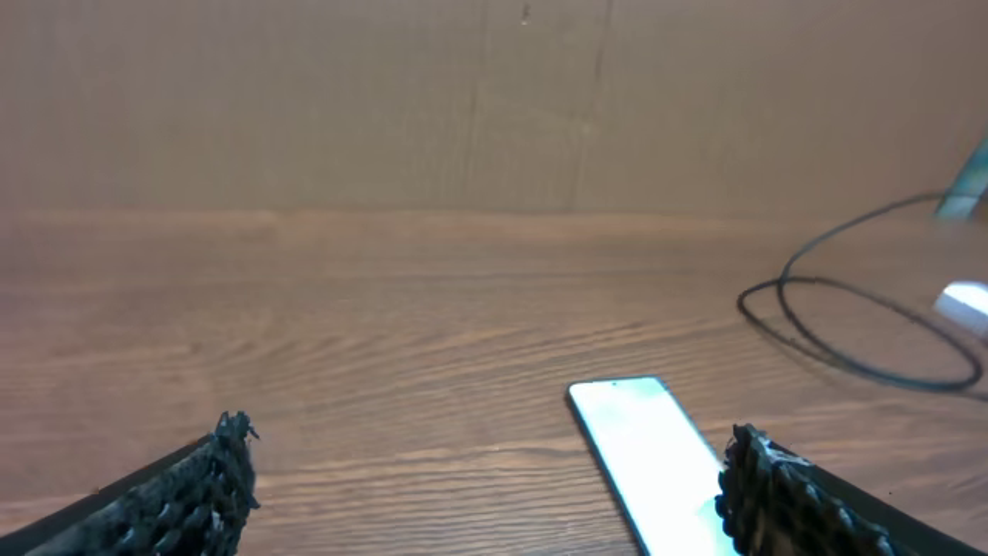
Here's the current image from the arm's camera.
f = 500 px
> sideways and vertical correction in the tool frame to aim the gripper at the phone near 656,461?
0.100 m to the right, 0.164 m down
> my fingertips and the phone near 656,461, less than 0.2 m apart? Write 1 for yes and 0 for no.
0
